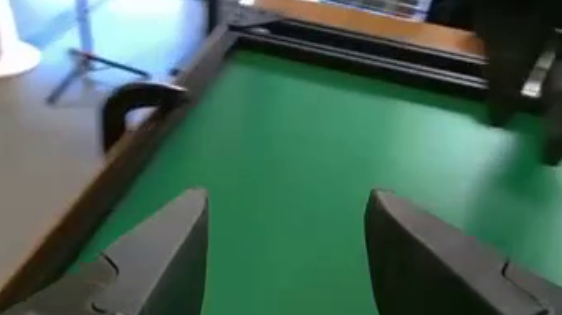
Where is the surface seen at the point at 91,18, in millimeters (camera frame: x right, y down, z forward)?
(-925, -676, 2510)

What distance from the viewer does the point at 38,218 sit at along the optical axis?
5.130ft

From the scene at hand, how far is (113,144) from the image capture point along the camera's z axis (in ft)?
1.583

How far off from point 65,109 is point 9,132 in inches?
8.76

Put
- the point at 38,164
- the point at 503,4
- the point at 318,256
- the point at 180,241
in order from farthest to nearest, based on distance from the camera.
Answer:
the point at 38,164, the point at 318,256, the point at 503,4, the point at 180,241

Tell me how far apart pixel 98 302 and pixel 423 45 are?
0.631 metres

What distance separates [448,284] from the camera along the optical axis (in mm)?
72

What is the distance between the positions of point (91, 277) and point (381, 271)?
0.176 ft

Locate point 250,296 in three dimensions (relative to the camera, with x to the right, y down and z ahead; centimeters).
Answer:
(-2.2, 9.4, 37.3)

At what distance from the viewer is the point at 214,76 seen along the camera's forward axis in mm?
576

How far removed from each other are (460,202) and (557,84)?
17.7 centimetres

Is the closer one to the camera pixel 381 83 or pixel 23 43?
pixel 381 83

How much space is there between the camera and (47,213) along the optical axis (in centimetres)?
157.8

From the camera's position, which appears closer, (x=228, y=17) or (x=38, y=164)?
(x=228, y=17)

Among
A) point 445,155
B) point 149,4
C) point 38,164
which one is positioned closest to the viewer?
point 445,155

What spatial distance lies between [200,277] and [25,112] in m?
2.092

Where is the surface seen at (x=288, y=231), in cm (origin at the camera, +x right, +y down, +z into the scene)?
(0.5, 5.7, 42.1)

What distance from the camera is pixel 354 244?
41.9 cm

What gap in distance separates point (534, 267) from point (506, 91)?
0.671 feet

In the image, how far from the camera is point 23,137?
1.832 meters

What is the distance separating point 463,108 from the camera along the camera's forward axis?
583 mm

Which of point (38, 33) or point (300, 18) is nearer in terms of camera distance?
point (300, 18)

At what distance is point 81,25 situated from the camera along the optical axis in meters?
2.404
